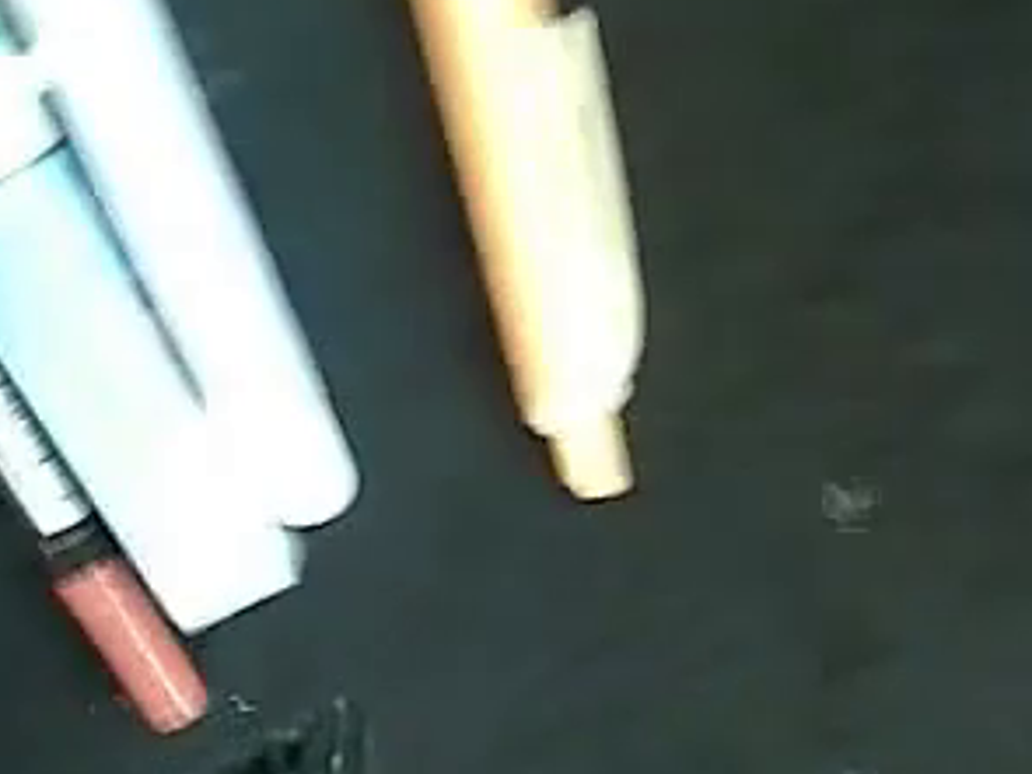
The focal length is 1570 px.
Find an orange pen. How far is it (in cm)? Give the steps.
Pixel: (498, 75)
Endpoints: (437, 104), (603, 60)
Span in pixels = sqrt((603 - 437)^2 + (104 - 60)^2) = 172 px
Real span: about 2.2 cm
Depth = focal length * real span / span in pixels = 1570 * 2.2 / 172 = 20.1 cm
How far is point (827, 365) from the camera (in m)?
0.217
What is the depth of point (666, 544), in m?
0.224
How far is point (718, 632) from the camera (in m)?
0.228
